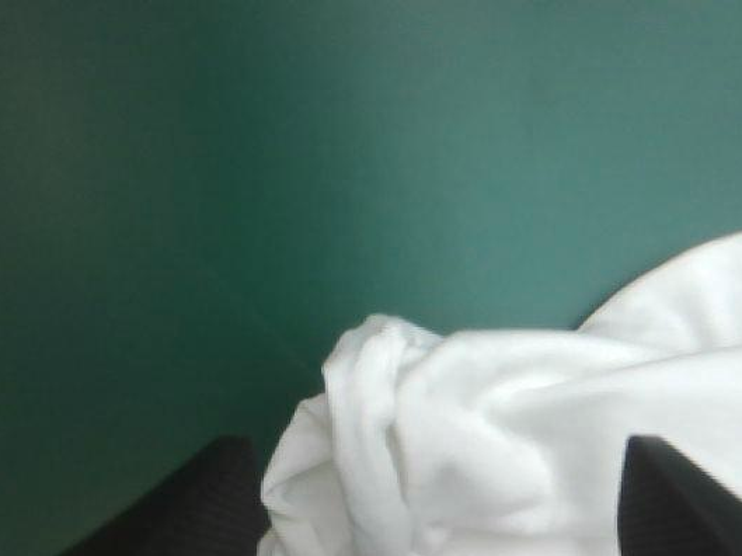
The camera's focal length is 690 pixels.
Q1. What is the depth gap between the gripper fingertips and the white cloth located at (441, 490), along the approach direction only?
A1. Close to 2.6 inches.

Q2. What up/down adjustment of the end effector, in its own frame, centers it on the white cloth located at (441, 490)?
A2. It's 1.9 inches down in the gripper's frame.

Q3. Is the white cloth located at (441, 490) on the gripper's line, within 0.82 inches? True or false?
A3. false

